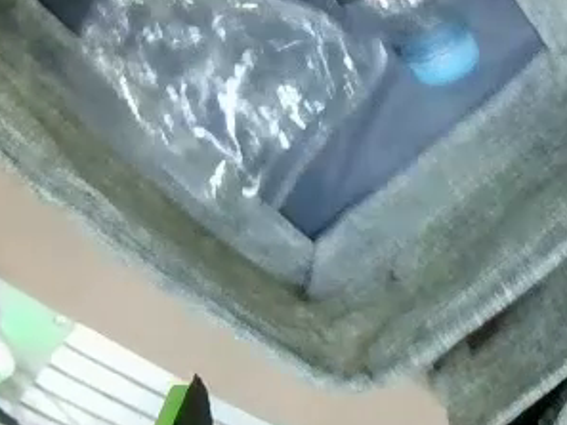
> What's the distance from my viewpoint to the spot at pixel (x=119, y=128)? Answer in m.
about 0.319 meters
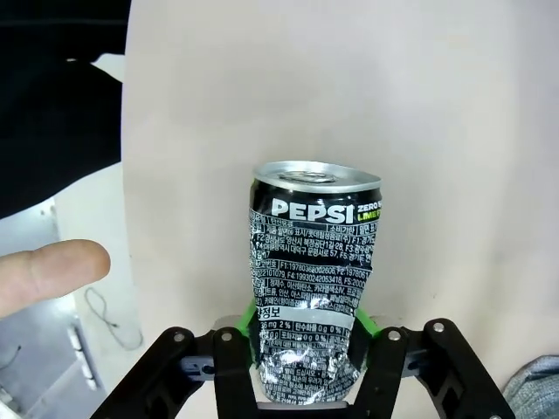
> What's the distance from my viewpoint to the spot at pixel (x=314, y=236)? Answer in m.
about 0.105 meters
